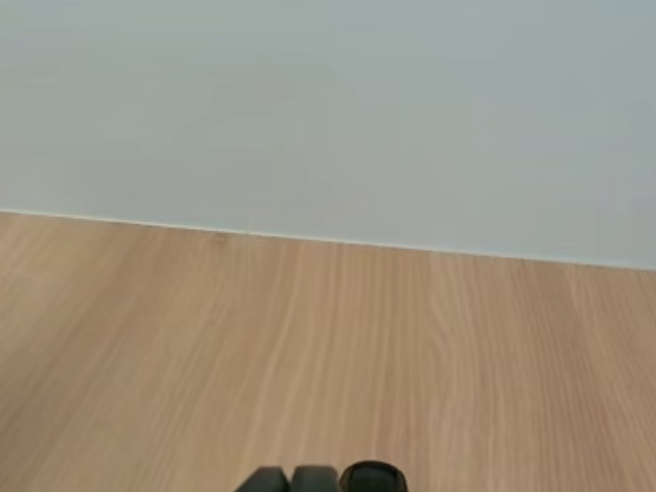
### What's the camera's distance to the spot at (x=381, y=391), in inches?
12.7 in

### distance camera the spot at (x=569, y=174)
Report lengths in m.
0.398 m

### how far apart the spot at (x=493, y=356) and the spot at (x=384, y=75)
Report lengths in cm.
16.2 cm

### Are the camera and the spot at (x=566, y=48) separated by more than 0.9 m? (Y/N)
N

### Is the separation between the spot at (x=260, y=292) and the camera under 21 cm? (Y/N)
N

